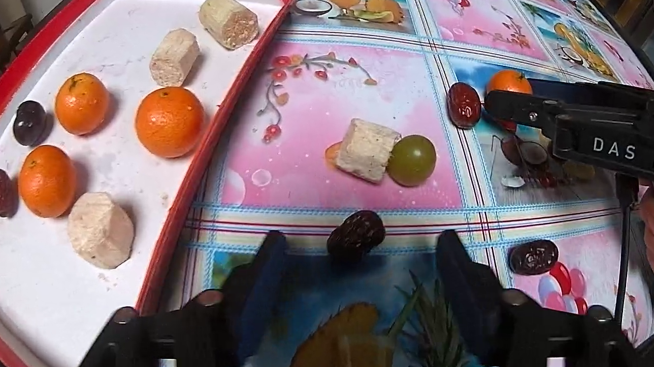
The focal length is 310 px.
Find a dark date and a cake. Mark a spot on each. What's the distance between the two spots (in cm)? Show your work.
Dark date: at (356, 241), depth ≈ 12.7 cm
Cake: at (368, 150), depth ≈ 14.2 cm
Difference across the image ≈ 3.8 cm
Depth difference = 14.2 - 12.7 = 1.5 cm
Total distance = sqrt(difference across the image^2 + depth difference^2) = sqrt(3.8^2 + 1.5^2) = 4.1 cm
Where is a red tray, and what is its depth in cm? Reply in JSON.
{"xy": [143, 195], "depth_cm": 12.7}
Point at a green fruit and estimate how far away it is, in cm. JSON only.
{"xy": [412, 159], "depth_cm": 14.5}
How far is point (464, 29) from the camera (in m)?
0.260
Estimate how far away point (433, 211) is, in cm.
15.6
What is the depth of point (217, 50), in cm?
18.9
